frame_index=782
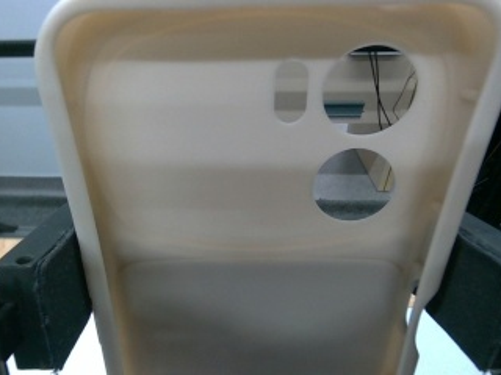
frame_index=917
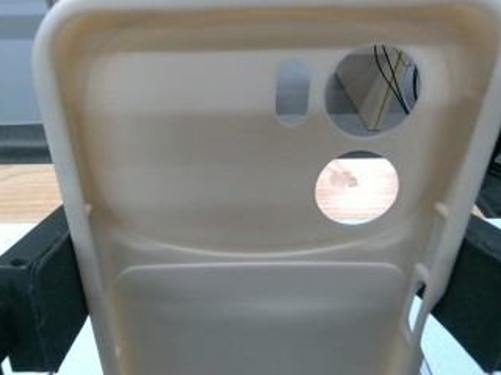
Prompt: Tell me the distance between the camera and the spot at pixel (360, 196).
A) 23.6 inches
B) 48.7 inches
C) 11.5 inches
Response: C

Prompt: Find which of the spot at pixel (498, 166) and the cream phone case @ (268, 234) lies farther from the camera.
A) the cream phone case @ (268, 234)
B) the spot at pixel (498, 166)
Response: B

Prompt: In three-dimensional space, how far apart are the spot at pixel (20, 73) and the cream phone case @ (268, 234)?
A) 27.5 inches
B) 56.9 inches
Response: B

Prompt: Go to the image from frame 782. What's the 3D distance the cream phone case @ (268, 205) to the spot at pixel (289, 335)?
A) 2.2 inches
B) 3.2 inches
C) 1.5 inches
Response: C

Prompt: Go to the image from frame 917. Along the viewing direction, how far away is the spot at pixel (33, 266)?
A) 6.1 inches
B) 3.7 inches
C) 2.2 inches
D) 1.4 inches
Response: C

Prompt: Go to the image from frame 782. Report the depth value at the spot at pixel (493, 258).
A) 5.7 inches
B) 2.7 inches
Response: B

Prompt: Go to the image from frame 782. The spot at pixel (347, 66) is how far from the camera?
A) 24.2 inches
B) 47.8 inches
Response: B

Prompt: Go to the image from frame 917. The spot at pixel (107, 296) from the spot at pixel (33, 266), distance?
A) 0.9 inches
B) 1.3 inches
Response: A

